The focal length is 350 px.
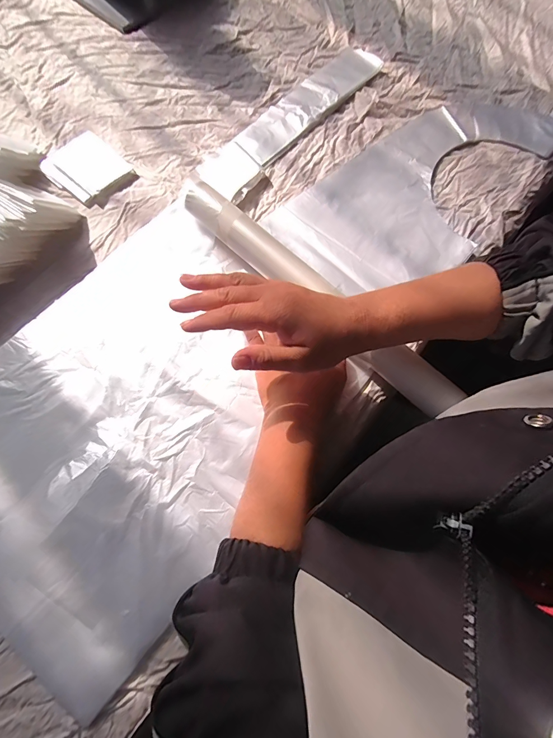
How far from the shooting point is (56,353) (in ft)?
1.184

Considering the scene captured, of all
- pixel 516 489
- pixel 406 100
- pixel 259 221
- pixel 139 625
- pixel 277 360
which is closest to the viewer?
pixel 516 489

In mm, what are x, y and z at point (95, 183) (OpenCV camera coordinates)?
(-221, -227, 423)

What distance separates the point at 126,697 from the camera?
0.279 meters

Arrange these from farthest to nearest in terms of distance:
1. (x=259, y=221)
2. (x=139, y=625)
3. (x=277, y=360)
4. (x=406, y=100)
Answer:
(x=406, y=100) → (x=259, y=221) → (x=139, y=625) → (x=277, y=360)

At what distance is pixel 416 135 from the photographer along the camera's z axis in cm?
46.4

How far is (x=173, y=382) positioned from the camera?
1.165ft

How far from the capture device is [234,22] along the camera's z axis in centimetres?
52.2

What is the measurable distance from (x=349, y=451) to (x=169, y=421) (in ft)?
0.606

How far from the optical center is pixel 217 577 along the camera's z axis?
0.746ft

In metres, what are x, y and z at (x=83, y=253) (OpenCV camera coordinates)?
(-0.224, -0.134, 0.399)

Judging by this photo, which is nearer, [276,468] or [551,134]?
[276,468]

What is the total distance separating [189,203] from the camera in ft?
1.281

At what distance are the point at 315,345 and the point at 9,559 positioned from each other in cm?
31.7

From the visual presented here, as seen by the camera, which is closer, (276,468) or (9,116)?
(276,468)

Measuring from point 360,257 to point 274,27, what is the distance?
421 millimetres

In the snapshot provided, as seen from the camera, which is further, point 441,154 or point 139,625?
point 441,154

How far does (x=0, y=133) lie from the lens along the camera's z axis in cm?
44.0

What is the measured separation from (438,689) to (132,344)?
1.141ft

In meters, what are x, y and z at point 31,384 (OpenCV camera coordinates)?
(-0.247, 0.016, 0.349)

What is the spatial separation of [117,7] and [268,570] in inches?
31.05

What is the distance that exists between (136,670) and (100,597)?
0.064m

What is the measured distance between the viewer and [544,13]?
55.2 centimetres
